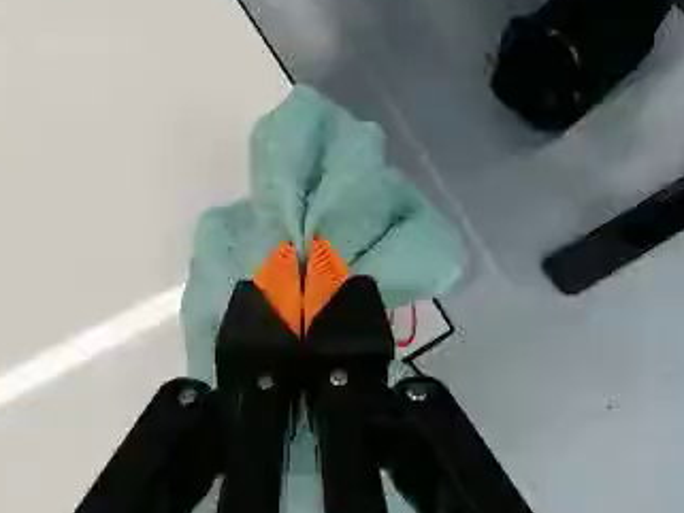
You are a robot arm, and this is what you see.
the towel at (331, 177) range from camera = 0.21 m
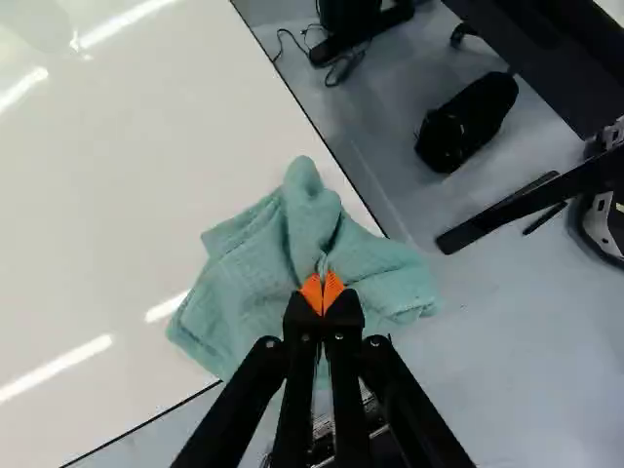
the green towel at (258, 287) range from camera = 0.18 m
